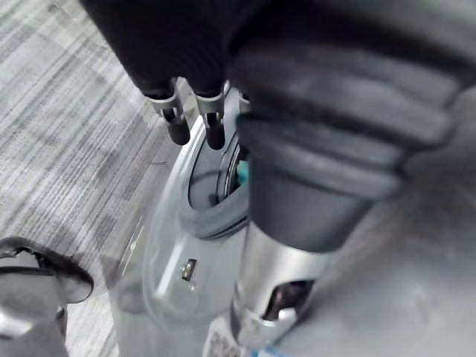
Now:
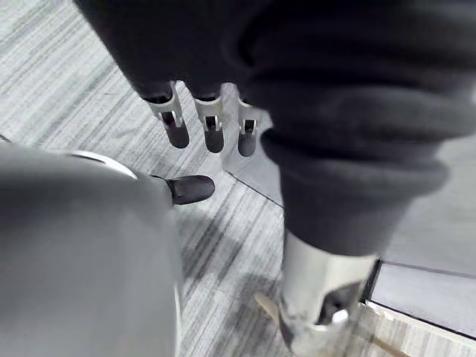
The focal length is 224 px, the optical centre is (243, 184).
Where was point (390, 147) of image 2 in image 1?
on the gripper
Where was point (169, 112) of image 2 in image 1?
on the gripper
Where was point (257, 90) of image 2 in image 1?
on the gripper
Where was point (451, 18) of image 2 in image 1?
on the gripper
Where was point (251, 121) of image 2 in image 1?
moved
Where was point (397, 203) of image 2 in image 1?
on the gripper
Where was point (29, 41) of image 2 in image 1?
out of view
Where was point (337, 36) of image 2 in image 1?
on the gripper
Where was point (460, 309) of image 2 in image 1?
out of view
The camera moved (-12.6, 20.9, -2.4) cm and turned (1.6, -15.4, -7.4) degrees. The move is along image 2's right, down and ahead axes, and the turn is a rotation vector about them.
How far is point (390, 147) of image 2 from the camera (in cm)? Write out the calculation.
Match in image 1: it moves with the camera, so can't triangulate
Depth by eye: about 4.7 cm
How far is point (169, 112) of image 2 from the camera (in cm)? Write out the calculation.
Match in image 1: it moves with the camera, so can't triangulate
Depth by eye: about 13.6 cm
